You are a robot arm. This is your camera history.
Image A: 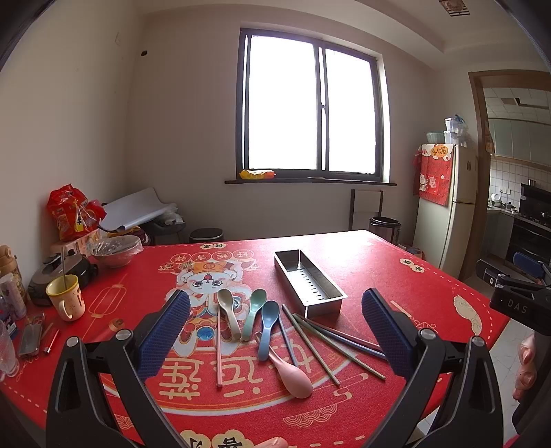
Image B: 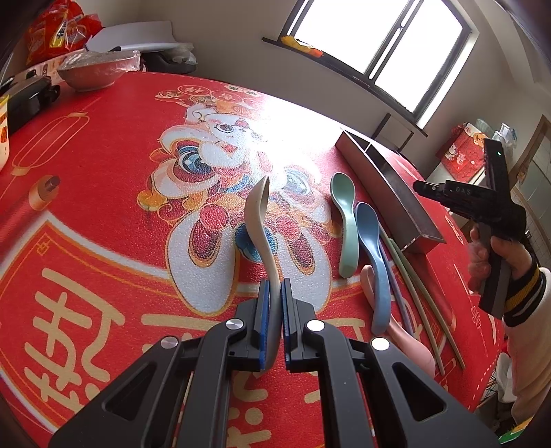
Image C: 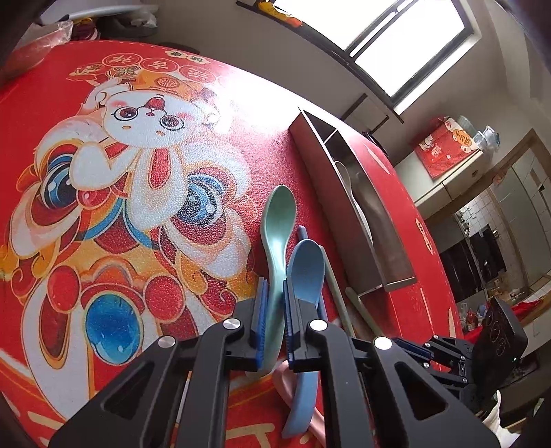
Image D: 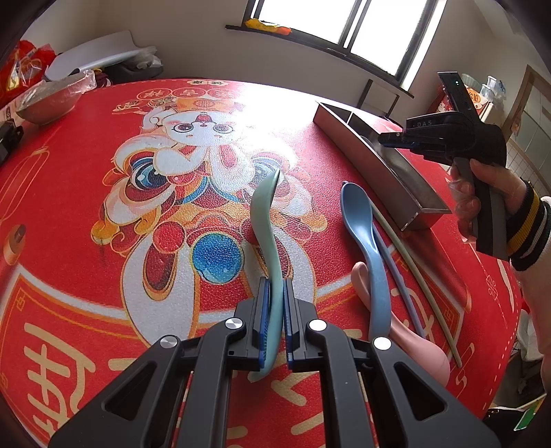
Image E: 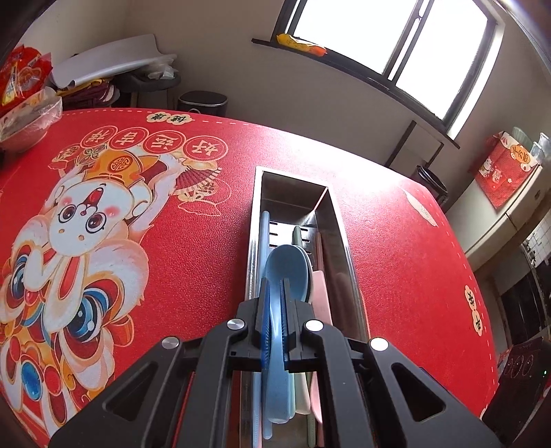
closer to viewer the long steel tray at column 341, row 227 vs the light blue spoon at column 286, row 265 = The light blue spoon.
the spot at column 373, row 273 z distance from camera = 9.4 in.
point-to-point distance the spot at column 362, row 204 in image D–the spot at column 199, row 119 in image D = 9.4 in.
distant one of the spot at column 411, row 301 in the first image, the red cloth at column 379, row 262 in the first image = The red cloth at column 379, row 262 in the first image.
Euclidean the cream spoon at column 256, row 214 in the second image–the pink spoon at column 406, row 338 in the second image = 6.5 in.
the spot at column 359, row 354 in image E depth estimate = 2.7 in.
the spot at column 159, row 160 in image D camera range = 7.2 in.
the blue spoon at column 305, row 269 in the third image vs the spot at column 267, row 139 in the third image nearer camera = The blue spoon at column 305, row 269 in the third image.
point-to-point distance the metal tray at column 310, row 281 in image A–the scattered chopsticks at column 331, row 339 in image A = 8.5 in.
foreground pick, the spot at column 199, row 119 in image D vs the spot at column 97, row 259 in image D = The spot at column 97, row 259 in image D.
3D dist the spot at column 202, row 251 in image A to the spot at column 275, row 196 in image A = 36.5 in.
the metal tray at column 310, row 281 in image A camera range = 21.4 in.
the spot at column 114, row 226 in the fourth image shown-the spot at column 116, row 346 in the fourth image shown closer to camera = The spot at column 116, row 346 in the fourth image shown.
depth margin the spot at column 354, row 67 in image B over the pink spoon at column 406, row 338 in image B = 37.8 in.
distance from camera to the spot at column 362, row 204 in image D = 7.6 in.
